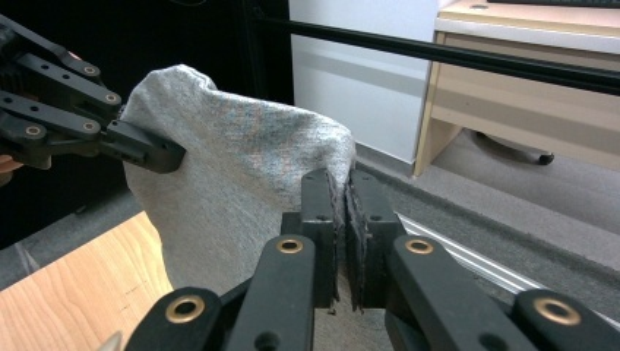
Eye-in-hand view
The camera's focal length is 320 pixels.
Estimate the camera's range to the surface at (600,215). Report lengths in cm. -> approximately 126 centimeters
How far away from the viewer does the surface at (107,192) sit? Report lengths in cm. -> approximately 149 centimeters
Tell me how far into the scene the surface at (534,186) sits, measured from the camera. Report lengths in cm. -> approximately 141 centimeters
Can you tell how far the surface at (73,107) is from the camera? Report lengths in cm. -> approximately 18 centimeters
What's the additional depth of the surface at (417,68) compared with the surface at (170,141)? Report lengths in cm. -> approximately 106 centimeters
How long would a straight line from the surface at (389,104) to the surface at (107,192) be? Report lengths in cm. -> approximately 137 centimeters
I want to know how far the surface at (389,104) is from the camera. Report lengths in cm. -> approximately 141 centimeters
If I drew a straight line from the surface at (534,186) to the surface at (73,107), how long would it be? Report lengths in cm. -> approximately 168 centimeters
